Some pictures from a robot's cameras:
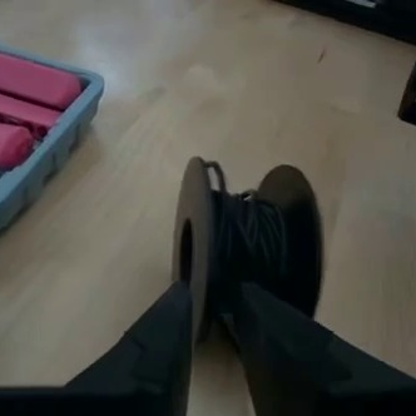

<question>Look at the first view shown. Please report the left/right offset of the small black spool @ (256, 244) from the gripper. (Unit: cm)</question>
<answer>right 1.4 cm</answer>
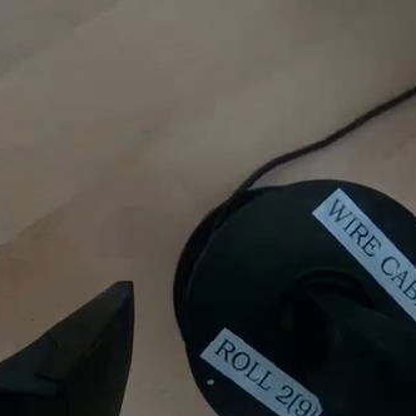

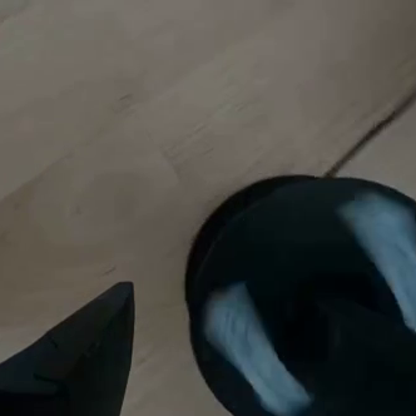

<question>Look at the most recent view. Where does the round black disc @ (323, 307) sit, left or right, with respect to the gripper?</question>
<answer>right</answer>
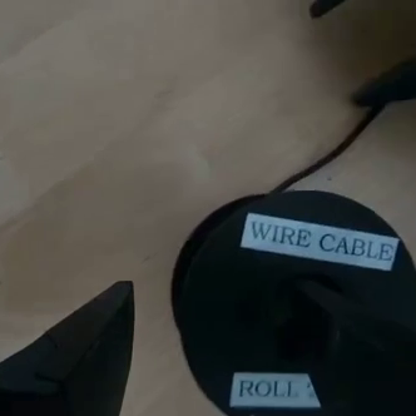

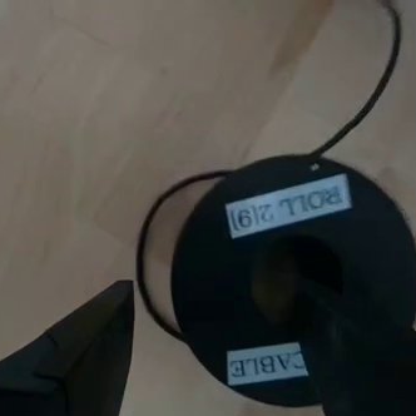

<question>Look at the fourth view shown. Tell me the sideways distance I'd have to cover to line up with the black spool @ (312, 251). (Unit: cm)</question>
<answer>right 2.7 cm</answer>
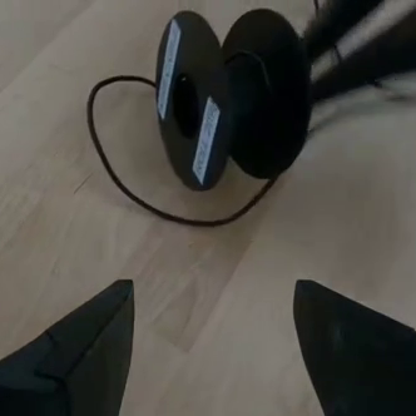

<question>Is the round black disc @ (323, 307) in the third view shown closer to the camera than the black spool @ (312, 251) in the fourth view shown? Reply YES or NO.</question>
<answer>YES</answer>
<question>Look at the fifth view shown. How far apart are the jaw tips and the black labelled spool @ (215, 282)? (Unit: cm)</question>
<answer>0.6 cm</answer>
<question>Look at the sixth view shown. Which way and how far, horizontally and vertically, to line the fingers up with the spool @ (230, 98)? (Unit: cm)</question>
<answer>right 0.8 cm, up 5.0 cm</answer>
